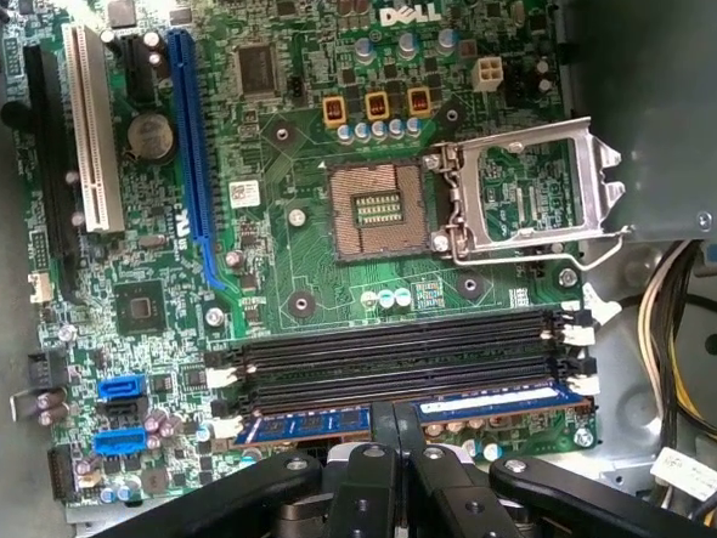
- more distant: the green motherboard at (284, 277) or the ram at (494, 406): The green motherboard
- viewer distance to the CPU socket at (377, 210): 8 inches
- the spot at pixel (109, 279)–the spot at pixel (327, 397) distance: 4 inches
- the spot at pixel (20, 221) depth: 8 inches
